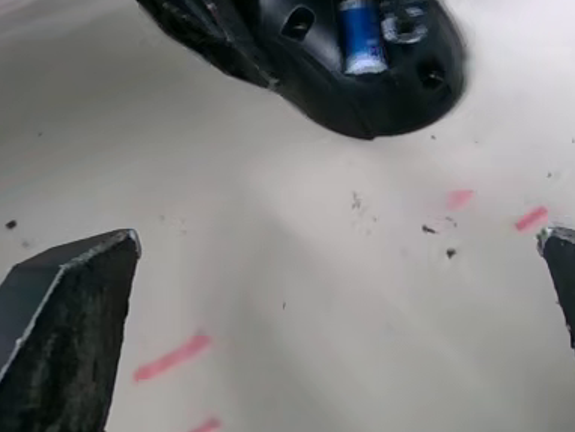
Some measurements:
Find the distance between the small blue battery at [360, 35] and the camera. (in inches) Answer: ~7.0 in
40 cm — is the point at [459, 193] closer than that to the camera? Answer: yes
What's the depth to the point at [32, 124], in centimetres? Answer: ~20.4 cm
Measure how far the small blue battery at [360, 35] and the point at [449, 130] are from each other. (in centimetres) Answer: ~3.9 cm
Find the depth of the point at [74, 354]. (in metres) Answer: ~0.072 m
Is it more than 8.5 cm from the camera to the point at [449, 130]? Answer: yes
